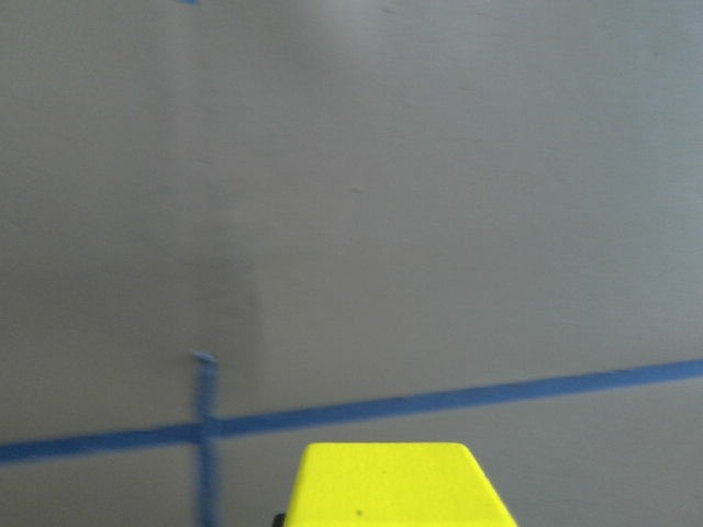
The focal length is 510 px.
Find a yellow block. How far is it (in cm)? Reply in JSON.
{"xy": [353, 483], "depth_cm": 12.2}
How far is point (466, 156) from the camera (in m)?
0.26
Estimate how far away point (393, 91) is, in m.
0.26
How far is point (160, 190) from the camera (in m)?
0.24
